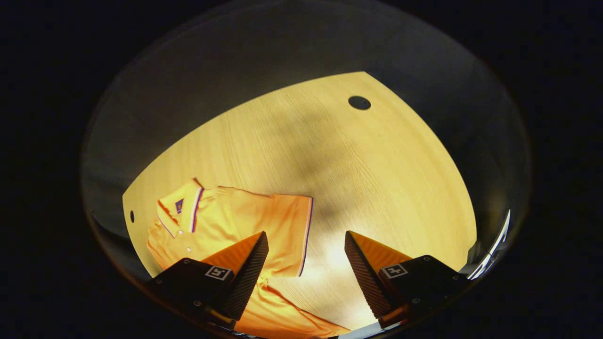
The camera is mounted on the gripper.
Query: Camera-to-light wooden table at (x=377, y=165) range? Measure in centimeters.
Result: 24.4 centimeters.
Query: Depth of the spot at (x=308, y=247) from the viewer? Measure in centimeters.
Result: 20.9 centimeters.
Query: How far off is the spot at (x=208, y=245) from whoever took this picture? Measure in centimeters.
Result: 21.5 centimeters.
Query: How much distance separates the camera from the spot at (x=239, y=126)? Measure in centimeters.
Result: 30.6 centimeters.
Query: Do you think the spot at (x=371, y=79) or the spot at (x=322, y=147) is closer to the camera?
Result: The spot at (x=322, y=147).
